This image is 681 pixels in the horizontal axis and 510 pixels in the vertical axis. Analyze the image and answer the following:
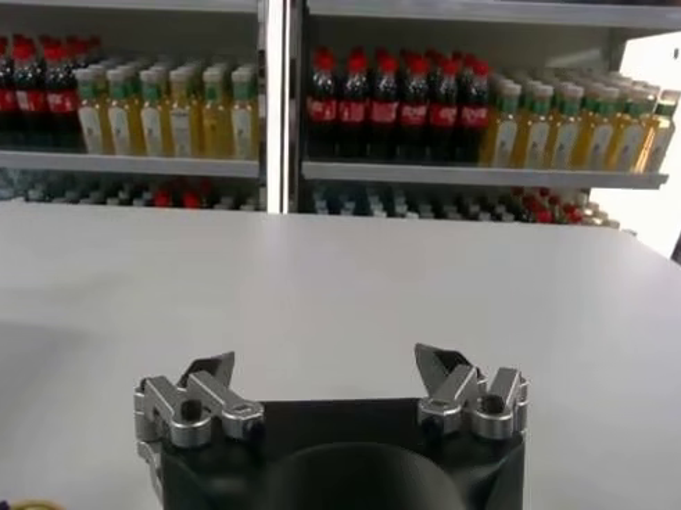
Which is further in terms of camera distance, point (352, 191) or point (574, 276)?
point (352, 191)

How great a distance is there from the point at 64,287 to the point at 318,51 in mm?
848

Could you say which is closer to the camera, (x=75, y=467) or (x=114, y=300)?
(x=75, y=467)

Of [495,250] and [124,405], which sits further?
[495,250]

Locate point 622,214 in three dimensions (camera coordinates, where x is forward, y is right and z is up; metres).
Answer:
(1.417, 0.842, 0.122)

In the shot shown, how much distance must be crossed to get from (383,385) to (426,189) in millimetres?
1119

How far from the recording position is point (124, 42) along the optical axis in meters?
1.295

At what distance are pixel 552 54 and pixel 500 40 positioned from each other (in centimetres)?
16.5

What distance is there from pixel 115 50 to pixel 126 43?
3.8 cm

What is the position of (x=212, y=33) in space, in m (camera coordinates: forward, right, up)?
(1.300, -0.367, 0.633)

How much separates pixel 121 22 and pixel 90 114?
395 millimetres

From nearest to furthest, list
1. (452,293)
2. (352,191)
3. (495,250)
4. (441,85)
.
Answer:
(452,293)
(495,250)
(441,85)
(352,191)

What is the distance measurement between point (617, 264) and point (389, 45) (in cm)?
101.3

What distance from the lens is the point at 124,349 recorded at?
1.101 feet

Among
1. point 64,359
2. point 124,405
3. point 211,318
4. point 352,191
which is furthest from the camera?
point 352,191

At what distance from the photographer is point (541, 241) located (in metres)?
0.564

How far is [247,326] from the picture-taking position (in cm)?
37.4

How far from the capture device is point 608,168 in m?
1.145

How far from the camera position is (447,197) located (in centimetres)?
138.8

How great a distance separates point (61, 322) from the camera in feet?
1.180

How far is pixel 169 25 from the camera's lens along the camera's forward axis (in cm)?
128.4

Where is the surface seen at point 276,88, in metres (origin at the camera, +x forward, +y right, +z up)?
(0.922, -0.129, 0.336)

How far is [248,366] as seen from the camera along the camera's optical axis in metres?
0.330
